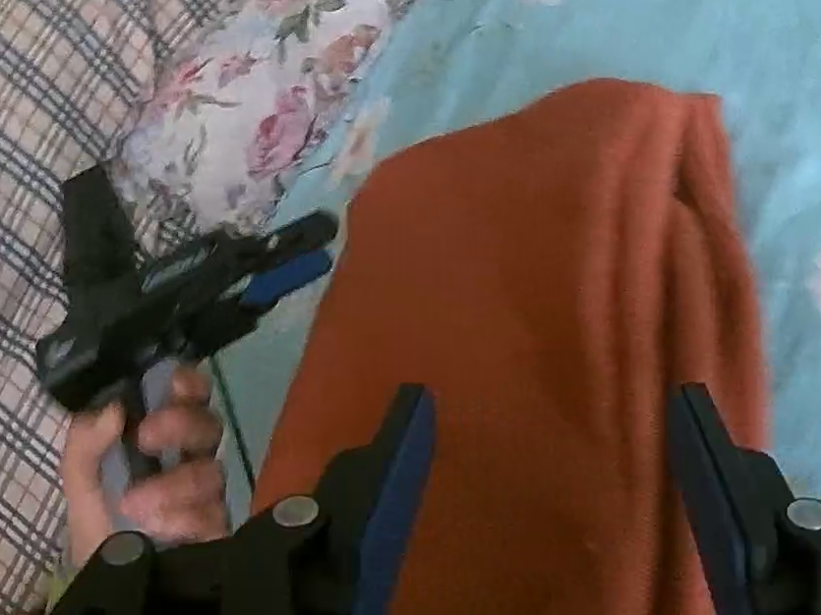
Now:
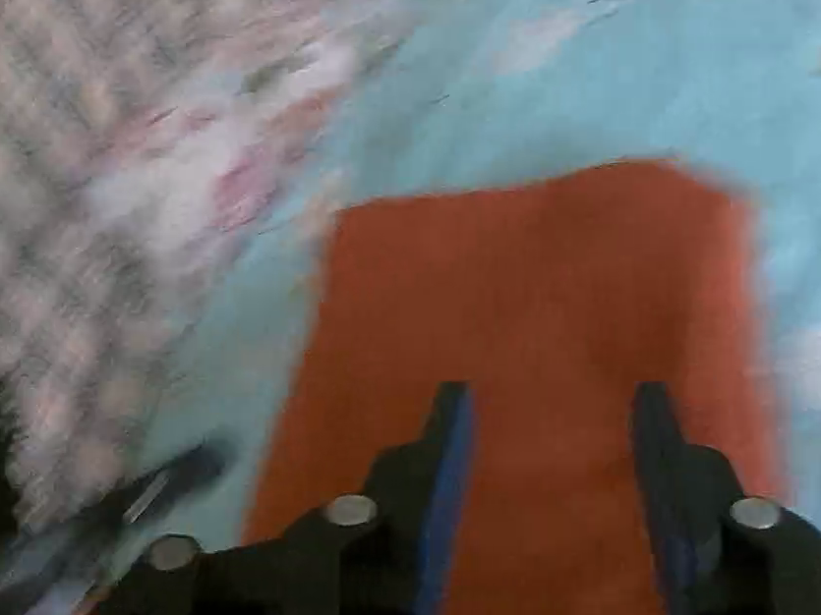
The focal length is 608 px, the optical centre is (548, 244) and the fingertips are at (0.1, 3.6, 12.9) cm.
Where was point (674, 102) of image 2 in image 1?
[698, 20]
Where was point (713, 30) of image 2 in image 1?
out of view
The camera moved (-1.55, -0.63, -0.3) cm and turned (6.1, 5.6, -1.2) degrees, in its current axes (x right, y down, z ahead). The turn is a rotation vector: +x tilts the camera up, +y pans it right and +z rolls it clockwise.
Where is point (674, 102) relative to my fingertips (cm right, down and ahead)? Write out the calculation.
Match in image 1: (698, 20)
Lens distortion: too large to triangulate
Estimated depth ≈ 28.9 cm
Right of the camera ≈ 6.2 cm
Down from the camera ≈ -7.0 cm
Offset = (right, down, depth) - fingertips = (6.2, -7.0, 28.9) - (0.1, 3.6, 12.9) = (6.1, -10.6, 16.0) cm
Between the fingers? no
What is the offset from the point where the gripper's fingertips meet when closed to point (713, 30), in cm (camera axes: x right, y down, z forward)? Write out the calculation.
Match in image 1: out of view, so can't triangulate
Estimated depth ≈ 29.6 cm
Right of the camera ≈ 8.6 cm
Down from the camera ≈ -11.2 cm
Offset = (right, down, depth) - fingertips = (8.6, -11.2, 29.6) - (0.1, 3.6, 12.9) = (8.5, -14.8, 16.7) cm
Between the fingers? no
